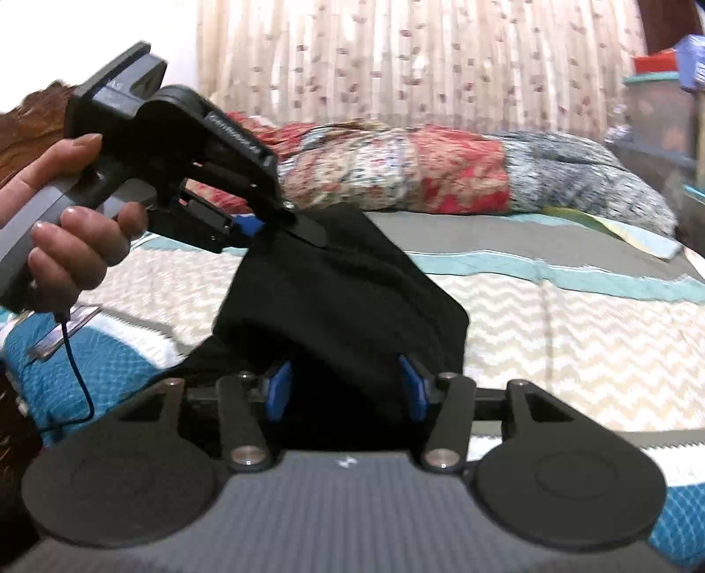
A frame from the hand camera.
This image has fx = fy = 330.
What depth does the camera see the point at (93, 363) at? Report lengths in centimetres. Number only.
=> 36.4
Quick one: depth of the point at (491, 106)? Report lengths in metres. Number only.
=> 1.086
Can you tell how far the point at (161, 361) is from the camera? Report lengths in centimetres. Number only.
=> 37.5
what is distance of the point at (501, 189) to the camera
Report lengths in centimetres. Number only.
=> 69.1
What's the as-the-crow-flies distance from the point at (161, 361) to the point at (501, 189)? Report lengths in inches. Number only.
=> 29.6
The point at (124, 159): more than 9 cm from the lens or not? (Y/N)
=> Y
